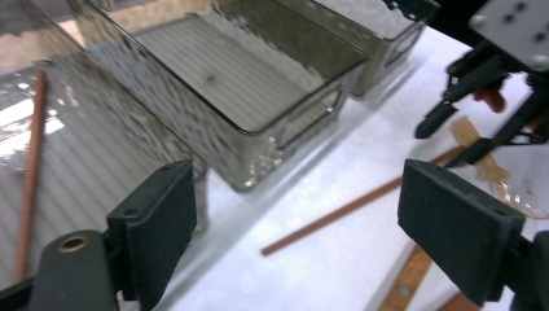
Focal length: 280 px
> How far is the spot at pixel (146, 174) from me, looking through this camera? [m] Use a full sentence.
Along the camera's viewing axis, the spot at pixel (146, 174) is 0.227 m out.
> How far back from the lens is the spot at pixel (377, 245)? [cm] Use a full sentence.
Along the camera's viewing axis, the spot at pixel (377, 245) is 22.5 cm out.
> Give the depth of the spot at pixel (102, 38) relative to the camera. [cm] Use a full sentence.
In camera coordinates, the spot at pixel (102, 38) has a depth of 25.4 cm.
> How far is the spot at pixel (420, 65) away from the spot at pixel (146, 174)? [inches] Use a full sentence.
Measured in 3D, the distance from the spot at pixel (420, 65) to the spot at pixel (146, 174) is 15.3 in.
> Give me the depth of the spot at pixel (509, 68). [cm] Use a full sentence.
Measured from the camera, the spot at pixel (509, 68) is 22.3 cm away.
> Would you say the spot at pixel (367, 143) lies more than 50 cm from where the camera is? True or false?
false
